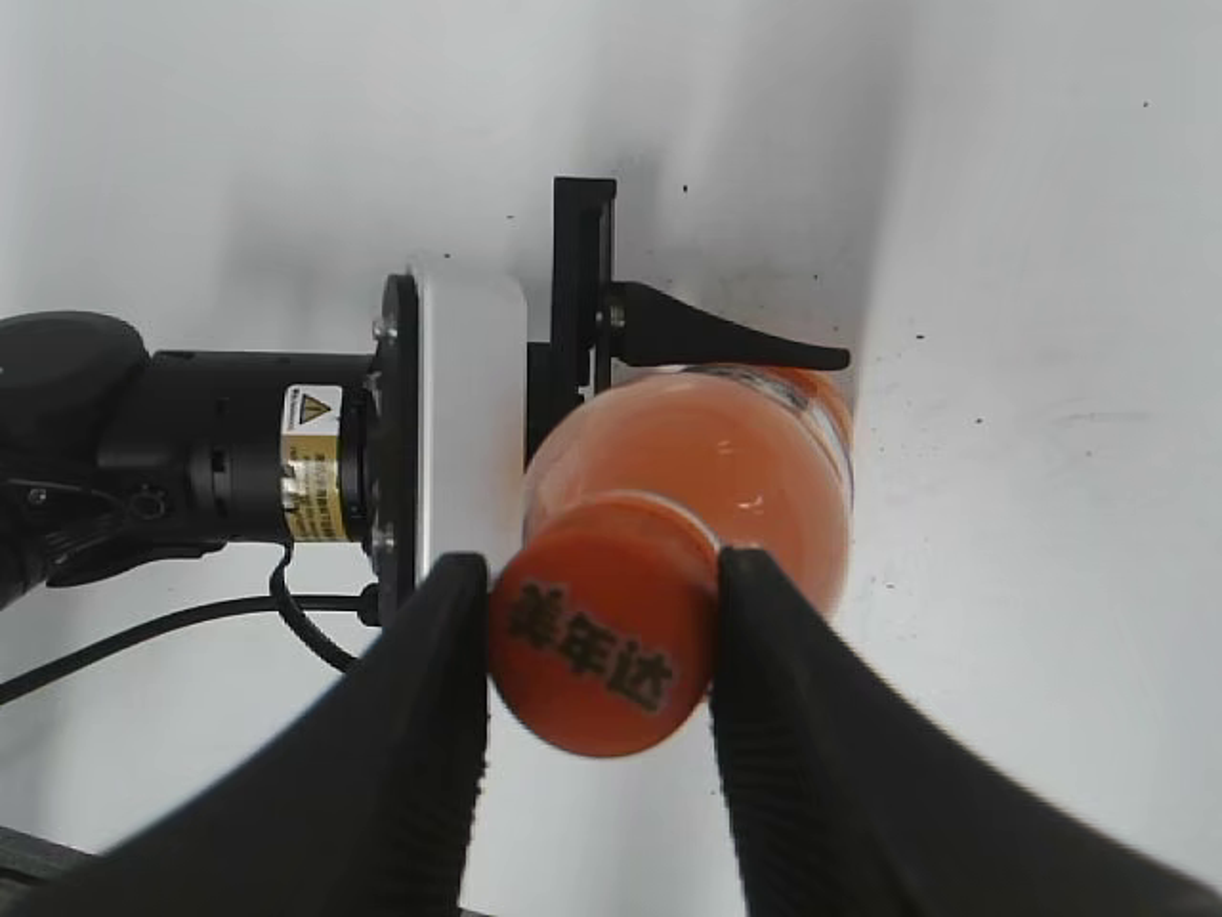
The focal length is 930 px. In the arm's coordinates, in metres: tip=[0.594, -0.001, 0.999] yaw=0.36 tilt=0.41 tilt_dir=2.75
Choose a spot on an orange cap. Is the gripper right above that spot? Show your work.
Orange cap: at (604, 606)
Going straight down, the gripper lands at: (606, 621)
Gap right in the picture ≈ 0.003 m
Gap up in the picture ≈ 0.005 m
Picture right, in the arm's axes = (cos(yaw), sin(yaw)) = (cos(0.36), sin(0.36)) = (0.936, 0.352)
Picture up, in the arm's axes = (-sin(yaw), cos(yaw)) = (-0.352, 0.936)
Move = gap right * picture right + gap up * picture up = 0.003 * (0.936, 0.352) + 0.005 * (-0.352, 0.936) = (0.001, 0.006) m
Goal = tip + move = (0.594, -0.001) + (0.001, 0.006) = (0.595, 0.005) m
Distance to move = sqrt(0.001^2 + 0.006^2) = 0.006 m
Lined up (within 0.02 m)? 0.006 < 0.02, so yes
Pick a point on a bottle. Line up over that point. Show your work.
Bottle: at (684, 463)
Going straight down, the gripper lands at: (606, 621)
Gap right in the picture ≈ 0.003 m
Gap up in the picture ≈ 0.014 m
Picture right, in the arm's axes = (cos(yaw), sin(yaw)) = (cos(0.36), sin(0.36)) = (0.936, 0.352)
Picture up, in the arm's axes = (-sin(yaw), cos(yaw)) = (-0.352, 0.936)
Move = gap right * picture right + gap up * picture up = 0.003 * (0.936, 0.352) + 0.014 * (-0.352, 0.936) = (-0.002, 0.014) m
Goal = tip + move = (0.594, -0.001) + (-0.002, 0.014) = (0.592, 0.013) m
Distance to move = sqrt((-0.002)^2 + 0.014^2) = 0.014 m
Lined up before moving (within 0.02 m)? 0.014 < 0.02, so yes
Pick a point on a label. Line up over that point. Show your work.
Label: at (312, 501)
Going straight down, the gripper lands at: (606, 621)
Gap right in the picture ≈ -0.114 m
Gap up in the picture ≈ -0.016 m, after correcting for the viewing angle (in raw pixels, the point is above the landing spot)
Picture right, in the arm's axes = (cos(yaw), sin(yaw)) = (cos(0.36), sin(0.36)) = (0.936, 0.352)
Picture up, in the arm's axes = (-sin(yaw), cos(yaw)) = (-0.352, 0.936)
Move = gap right * picture right + gap up * picture up = -0.114 * (0.936, 0.352) + (-0.016) * (-0.352, 0.936) = (-0.101, -0.055) m
Goal = tip + move = (0.594, -0.001) + (-0.101, -0.055) = (0.493, -0.056) m
Distance to move = sqrt((-0.101)^2 + (-0.055)^2) = 0.115 m
Lined up before moving (within 0.02 m)? 0.115 >= 0.02, so no
